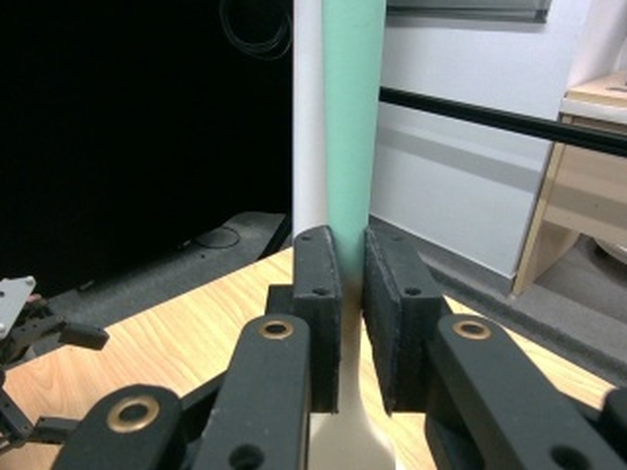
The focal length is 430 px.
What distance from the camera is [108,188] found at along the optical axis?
1.41 m

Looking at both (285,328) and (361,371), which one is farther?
(361,371)

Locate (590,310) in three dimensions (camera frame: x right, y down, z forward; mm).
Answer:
(953, 259, 1459)

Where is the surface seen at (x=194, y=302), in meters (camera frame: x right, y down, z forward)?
(-0.164, 0.094, 0.590)

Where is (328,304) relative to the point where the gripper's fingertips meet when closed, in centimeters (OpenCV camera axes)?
(-0.6, 0.6, -3.7)

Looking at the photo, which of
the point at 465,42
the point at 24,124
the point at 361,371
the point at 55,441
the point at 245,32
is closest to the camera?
the point at 55,441

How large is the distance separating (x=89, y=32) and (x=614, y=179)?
60.65 inches

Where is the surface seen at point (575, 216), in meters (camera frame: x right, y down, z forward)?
(0.807, -0.058, 1.311)

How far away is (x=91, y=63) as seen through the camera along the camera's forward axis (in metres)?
1.22

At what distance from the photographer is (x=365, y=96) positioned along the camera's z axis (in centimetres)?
8.8

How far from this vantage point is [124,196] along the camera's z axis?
1.46 metres

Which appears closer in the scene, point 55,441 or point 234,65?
point 55,441

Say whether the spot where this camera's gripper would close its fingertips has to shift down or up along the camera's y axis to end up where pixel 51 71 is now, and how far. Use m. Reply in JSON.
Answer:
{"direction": "up", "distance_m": 0.460}

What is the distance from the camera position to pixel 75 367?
48.6 cm

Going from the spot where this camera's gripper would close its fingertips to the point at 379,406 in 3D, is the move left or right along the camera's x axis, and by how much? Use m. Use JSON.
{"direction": "right", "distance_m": 0.060}

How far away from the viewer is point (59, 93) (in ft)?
3.94

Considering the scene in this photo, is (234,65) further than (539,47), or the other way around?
(234,65)

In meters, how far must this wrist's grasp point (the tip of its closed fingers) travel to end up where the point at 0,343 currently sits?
0.34

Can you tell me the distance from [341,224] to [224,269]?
1.63 metres

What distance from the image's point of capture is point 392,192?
5.840 feet

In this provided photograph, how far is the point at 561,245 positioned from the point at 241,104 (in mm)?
1363

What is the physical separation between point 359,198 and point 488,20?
1431 millimetres

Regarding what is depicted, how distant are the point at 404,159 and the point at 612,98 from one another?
714 mm

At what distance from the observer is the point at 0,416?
0.31 meters

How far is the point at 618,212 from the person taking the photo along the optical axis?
4.012ft

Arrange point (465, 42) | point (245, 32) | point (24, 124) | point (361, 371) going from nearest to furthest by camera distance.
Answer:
point (361, 371), point (24, 124), point (465, 42), point (245, 32)
